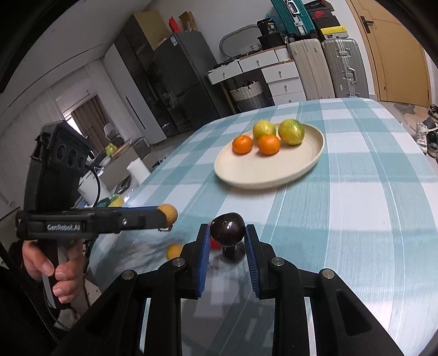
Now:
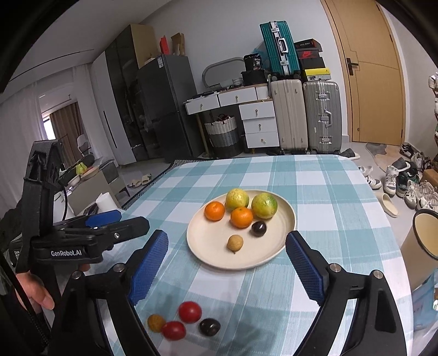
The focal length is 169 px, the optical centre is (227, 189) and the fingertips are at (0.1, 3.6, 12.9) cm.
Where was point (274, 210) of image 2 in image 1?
[302, 133]
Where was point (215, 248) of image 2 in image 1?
[243, 172]
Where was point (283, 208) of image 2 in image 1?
[311, 134]
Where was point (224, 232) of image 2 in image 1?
[252, 160]
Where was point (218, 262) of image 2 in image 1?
[247, 181]
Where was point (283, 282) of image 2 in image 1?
[318, 197]
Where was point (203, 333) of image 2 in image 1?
[229, 259]
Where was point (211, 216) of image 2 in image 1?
[239, 149]
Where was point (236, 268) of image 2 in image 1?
[265, 186]
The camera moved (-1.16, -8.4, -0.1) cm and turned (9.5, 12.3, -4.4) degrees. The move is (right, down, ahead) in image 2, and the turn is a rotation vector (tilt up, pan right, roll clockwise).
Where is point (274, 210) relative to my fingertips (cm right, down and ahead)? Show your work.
Same point in image 1: (302, 133)
Lens distortion: too large to triangulate
Estimated depth ≈ 30.8 cm
Right of the camera ≈ 9.1 cm
Down from the camera ≈ 3.9 cm
From the fingertips = (right, down, depth) - fingertips = (9.1, 3.9, 30.8) - (0.1, 3.6, 12.9) = (9.0, 0.3, 17.9) cm
Between the fingers? no
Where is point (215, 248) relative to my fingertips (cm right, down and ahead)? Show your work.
Same point in image 1: (243, 172)
Lens distortion: small
Without the rotation = (243, 172) rotated by (-9.5, -12.3, 4.4) degrees = (207, 200)
Disparity in y = 200 - 248 = -48 px
Pixels from centre = 200 - 189 = 11 px
Depth = (focal length · move down - pixels from centre · move ahead) / disparity = (169 · (-8.4) - 11 · (-0.1)) / (-48) = (-1419.6 - (-1.1)) / (-48) = -1418.5 / (-48) = 29.6 cm
Right of the camera ≈ -2.2 cm
Down from the camera ≈ 10.8 cm
From the fingertips = (right, down, depth) - fingertips = (-2.2, 10.8, 29.6) - (0.1, 3.6, 12.9) = (-2.3, 7.2, 16.7) cm
Between the fingers? no
